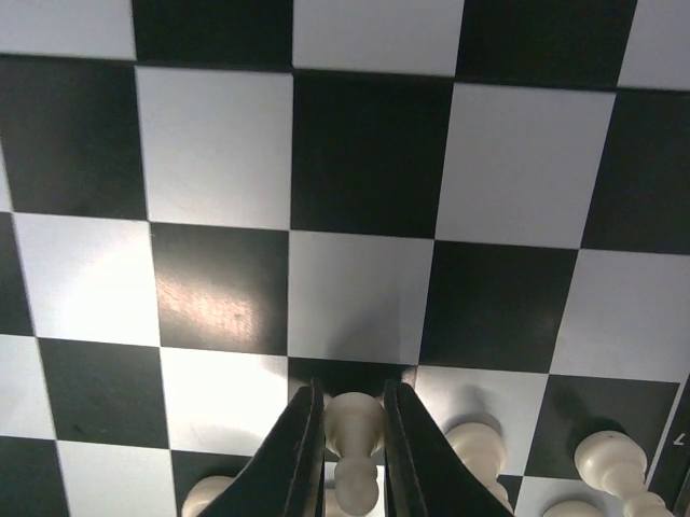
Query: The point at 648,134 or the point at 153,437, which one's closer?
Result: The point at 648,134.
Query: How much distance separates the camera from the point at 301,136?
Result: 8.6 cm.
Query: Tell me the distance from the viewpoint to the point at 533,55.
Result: 7.9 cm.
